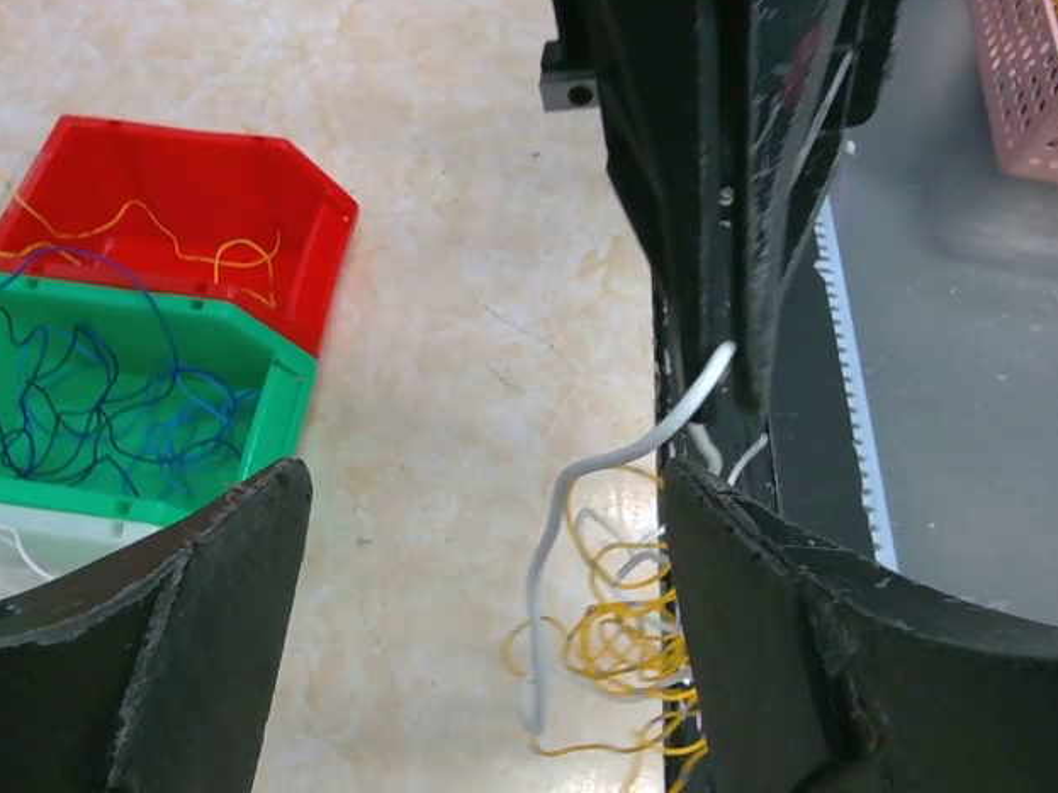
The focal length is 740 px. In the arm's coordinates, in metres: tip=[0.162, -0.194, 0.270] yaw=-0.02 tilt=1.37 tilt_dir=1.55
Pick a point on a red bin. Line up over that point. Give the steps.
Red bin: at (313, 208)
Where the gripper would land: (494, 667)
Gap right in the picture ≈ -0.113 m
Gap up in the picture ≈ 0.271 m
Picture right, in the arm's axes = (cos(yaw), sin(yaw)) = (cos(-0.02), sin(-0.02)) = (1.000, -0.020)
Picture up, in the arm's axes = (-sin(yaw), cos(yaw)) = (0.020, 1.000)
Move = gap right × picture right + gap up × picture up = -0.113 × (1.000, -0.020) + 0.271 × (0.020, 1.000) = (-0.108, 0.273) m
Goal = tip + move = (0.162, -0.194) + (-0.108, 0.273) = (0.054, 0.079) m
Length of the move = √((-0.108)² + 0.273²) = 0.294 m
Already lined up (within 0.02 m)? 0.294 ≥ 0.02, so no
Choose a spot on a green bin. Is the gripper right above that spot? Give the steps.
Green bin: at (262, 372)
Where the gripper would land: (494, 667)
Gap right in the picture ≈ -0.129 m
Gap up in the picture ≈ 0.151 m
Picture right, in the arm's axes = (cos(yaw), sin(yaw)) = (cos(-0.02), sin(-0.02)) = (1.000, -0.020)
Picture up, in the arm's axes = (-sin(yaw), cos(yaw)) = (0.020, 1.000)
Move = gap right × picture right + gap up × picture up = -0.129 × (1.000, -0.020) + 0.151 × (0.020, 1.000) = (-0.126, 0.154) m
Goal = tip + move = (0.162, -0.194) + (-0.126, 0.154) = (0.036, -0.040) m
Length of the move = √((-0.126)² + 0.154²) = 0.199 m
Lined up (within 0.02 m)? 0.199 ≥ 0.02, so no
